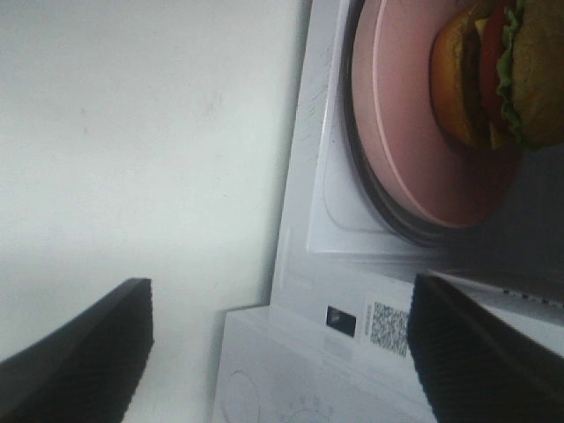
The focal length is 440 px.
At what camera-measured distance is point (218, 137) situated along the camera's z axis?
0.283 metres

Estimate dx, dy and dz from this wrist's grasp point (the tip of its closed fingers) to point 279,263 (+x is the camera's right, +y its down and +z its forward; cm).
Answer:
(-0.2, 1.2, 15.8)

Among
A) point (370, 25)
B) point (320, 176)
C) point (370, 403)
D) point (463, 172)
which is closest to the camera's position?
point (370, 403)

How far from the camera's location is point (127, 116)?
246 millimetres

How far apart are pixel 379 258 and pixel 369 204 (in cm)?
4.1

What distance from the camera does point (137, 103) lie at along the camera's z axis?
0.249 metres

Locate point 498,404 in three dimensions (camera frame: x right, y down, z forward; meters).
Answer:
(0.039, 0.037, 0.079)

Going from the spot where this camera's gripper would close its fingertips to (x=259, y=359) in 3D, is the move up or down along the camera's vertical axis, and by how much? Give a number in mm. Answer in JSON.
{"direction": "down", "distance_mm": 63}

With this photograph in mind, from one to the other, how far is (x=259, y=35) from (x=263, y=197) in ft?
0.356

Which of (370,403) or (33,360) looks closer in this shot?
(33,360)

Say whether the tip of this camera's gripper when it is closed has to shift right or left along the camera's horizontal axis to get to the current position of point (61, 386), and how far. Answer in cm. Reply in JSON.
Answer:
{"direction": "left", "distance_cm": 3.6}

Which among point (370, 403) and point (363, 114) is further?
point (363, 114)

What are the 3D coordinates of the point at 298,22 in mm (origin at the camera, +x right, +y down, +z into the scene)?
(11, -120, 307)

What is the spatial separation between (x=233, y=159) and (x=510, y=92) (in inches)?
6.88

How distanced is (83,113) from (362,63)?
15.1 centimetres

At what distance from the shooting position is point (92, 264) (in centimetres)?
24.3

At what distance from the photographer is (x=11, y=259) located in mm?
219

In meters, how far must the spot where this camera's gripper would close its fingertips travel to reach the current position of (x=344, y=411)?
0.107

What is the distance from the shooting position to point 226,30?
0.278 m

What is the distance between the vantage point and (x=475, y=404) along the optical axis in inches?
3.46

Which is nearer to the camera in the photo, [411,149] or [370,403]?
[370,403]

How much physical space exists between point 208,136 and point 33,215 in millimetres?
107

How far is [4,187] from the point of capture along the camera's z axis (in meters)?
0.214

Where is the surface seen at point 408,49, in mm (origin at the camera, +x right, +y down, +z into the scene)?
(84, -97, 297)

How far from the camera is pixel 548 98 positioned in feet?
0.833

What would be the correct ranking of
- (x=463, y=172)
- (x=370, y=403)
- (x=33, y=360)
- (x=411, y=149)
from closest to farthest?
(x=33, y=360), (x=370, y=403), (x=411, y=149), (x=463, y=172)

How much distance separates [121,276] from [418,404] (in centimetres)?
17.0
